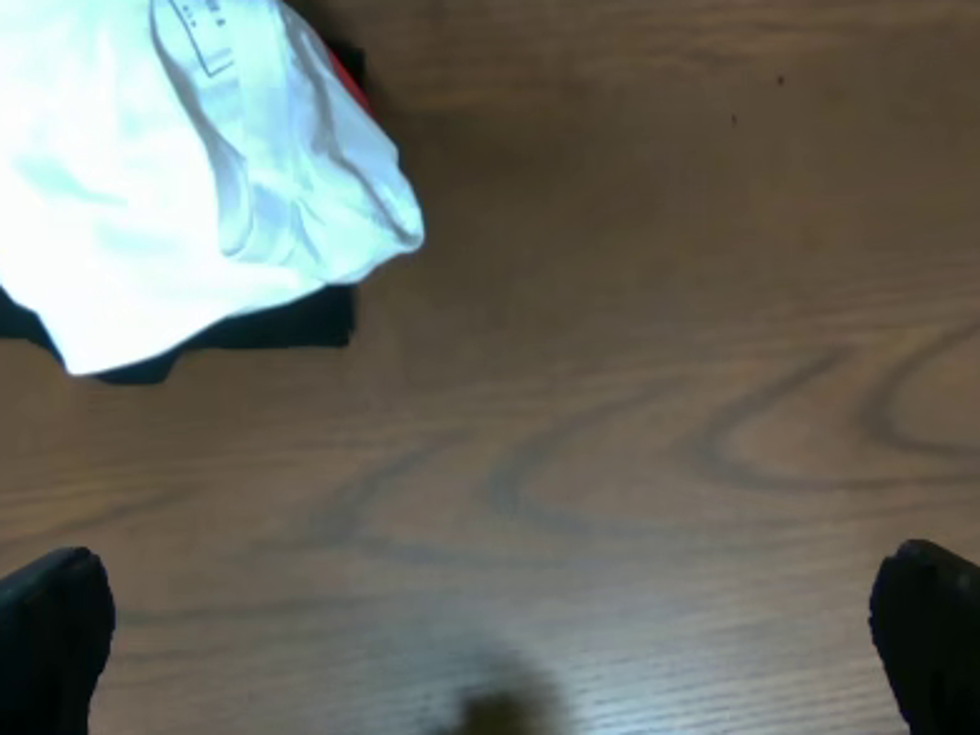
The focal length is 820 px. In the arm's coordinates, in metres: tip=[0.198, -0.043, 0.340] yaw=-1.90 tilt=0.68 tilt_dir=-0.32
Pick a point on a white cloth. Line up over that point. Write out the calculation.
White cloth: pixel (164, 161)
Spot straight below the gripper: (496, 511)
Gap right in the image: about -0.141 m
Gap up in the image: about 0.145 m
Image right, in the arm's axes = (cos(yaw), sin(yaw)) = (cos(-1.90), sin(-1.90)) = (-0.323, -0.946)
Image up, in the arm's axes = (-sin(yaw), cos(yaw)) = (0.946, -0.323)
Move = gap right * image right + gap up * image up = -0.141 * (-0.323, -0.946) + 0.145 * (0.946, -0.323) = (0.183, 0.087) m
Goal = tip + move = (0.198, -0.043) + (0.183, 0.087) = (0.381, 0.044) m
Length of the move = sqrt(0.183^2 + 0.087^2) = 0.203 m
Lined up before moving (within 0.02 m)? 0.203 >= 0.02, so no
